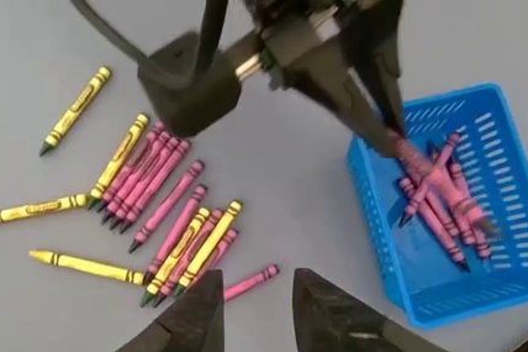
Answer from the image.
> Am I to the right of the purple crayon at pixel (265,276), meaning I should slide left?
no
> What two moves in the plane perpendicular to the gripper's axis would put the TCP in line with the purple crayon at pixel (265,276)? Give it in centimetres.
In the end effector's frame, pointing the fingers straight at the purple crayon at pixel (265,276) calls for a shift of 2.0 centimeters to the right and 9.4 centimeters down.
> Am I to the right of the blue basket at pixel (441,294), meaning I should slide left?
no
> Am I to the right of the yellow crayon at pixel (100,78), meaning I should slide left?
yes
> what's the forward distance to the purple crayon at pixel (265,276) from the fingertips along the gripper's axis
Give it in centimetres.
The approach depth from the fingertips to the purple crayon at pixel (265,276) is about 18.0 centimeters.
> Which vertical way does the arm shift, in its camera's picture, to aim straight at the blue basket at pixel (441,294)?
In the wrist camera frame, the gripper points at the blue basket at pixel (441,294) by going down.
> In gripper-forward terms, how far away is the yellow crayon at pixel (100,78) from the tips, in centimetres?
Along the tool axis, the yellow crayon at pixel (100,78) sits beyond the tool tip by 25.3 centimeters.
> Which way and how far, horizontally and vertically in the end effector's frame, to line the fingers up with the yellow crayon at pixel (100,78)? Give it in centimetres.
Aligning the claw with the yellow crayon at pixel (100,78) in the gripper frame takes 11.4 centimeters to the left and 4.9 centimeters up.
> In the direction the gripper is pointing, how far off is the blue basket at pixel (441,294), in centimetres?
Along the tool axis, the blue basket at pixel (441,294) sits beyond the tool tip by 16.5 centimeters.
